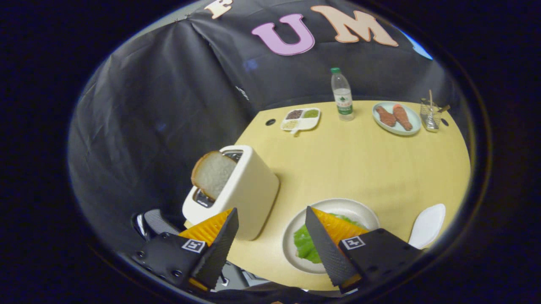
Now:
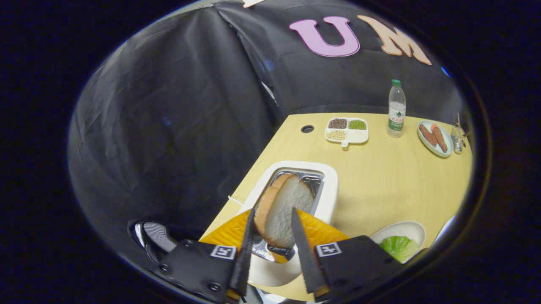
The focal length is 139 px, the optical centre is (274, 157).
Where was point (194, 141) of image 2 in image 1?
[181, 141]
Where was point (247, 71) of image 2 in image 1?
[219, 78]
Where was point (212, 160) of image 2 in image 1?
[197, 155]
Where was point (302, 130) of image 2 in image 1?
[266, 123]
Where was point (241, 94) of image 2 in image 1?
[216, 98]
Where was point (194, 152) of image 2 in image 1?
[181, 150]
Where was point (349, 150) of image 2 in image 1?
[299, 136]
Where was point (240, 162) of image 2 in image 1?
hidden
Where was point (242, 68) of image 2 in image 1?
[214, 76]
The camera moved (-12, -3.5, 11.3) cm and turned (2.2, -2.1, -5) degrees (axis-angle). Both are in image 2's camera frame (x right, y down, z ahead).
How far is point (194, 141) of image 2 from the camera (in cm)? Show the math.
Match in image 1: (181, 141)
Lens distortion: too large to triangulate
Depth: about 51.1 cm
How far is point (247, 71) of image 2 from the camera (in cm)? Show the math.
Match in image 1: (219, 78)
Lens distortion: too large to triangulate
Depth: about 57.5 cm
